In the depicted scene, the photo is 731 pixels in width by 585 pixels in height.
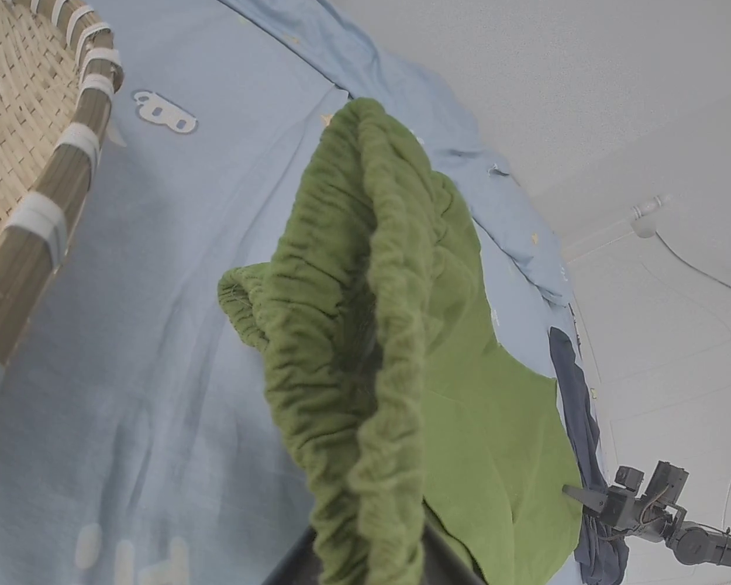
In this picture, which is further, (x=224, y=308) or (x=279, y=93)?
(x=279, y=93)

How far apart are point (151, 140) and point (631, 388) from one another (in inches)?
46.63

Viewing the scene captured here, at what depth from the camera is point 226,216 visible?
16.9 centimetres

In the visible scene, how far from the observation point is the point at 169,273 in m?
0.130

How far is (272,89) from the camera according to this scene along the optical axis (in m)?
0.274

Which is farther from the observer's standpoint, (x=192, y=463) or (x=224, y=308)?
(x=224, y=308)

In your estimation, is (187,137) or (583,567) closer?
(187,137)

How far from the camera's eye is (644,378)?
0.709 meters

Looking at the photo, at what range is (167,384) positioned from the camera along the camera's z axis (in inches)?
4.21

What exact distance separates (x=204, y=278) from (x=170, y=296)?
0.068 feet

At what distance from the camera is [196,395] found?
0.113 metres

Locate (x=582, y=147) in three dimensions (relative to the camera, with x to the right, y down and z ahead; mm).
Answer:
(1107, -802, 1333)

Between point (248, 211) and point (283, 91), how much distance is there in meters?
0.188

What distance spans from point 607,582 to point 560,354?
474 millimetres

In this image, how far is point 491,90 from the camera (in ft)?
4.032

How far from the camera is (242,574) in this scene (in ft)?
0.277

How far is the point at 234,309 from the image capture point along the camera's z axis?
130 mm

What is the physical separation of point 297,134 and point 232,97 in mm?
65

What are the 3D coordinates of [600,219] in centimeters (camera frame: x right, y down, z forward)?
(104.8, -37.2, 116.5)

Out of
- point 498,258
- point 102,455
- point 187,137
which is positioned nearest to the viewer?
point 102,455

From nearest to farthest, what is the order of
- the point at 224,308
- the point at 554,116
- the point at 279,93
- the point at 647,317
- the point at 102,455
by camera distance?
the point at 102,455
the point at 224,308
the point at 279,93
the point at 647,317
the point at 554,116

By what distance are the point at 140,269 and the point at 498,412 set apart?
0.963 feet

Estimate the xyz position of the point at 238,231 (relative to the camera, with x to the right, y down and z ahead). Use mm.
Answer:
(-73, -37, 170)
